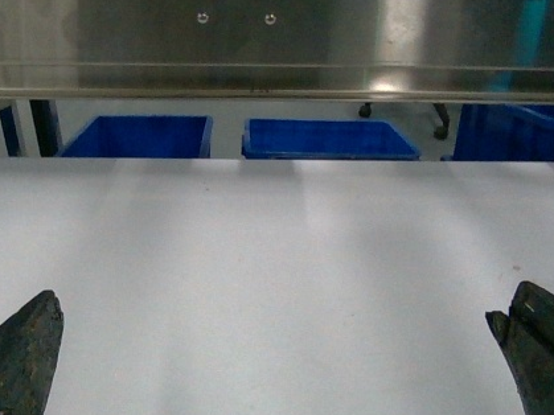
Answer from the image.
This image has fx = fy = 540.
**Compare the surface at (74, 271) with the surface at (427, 362): which one is closer to the camera?**
the surface at (427, 362)

**How far does the camera sit from the bare white table near (241, 255)? [mm]**
433 mm

**Estimate the camera's range to the surface at (117, 279). [mm]**
401 mm

**Is the surface at (467, 272) farther from the camera than the surface at (538, 216), or is it the other way around?**
the surface at (538, 216)

**What's the length of the vector from the surface at (117, 279) to the bare white table near (241, 255)? [mm]**
99 mm

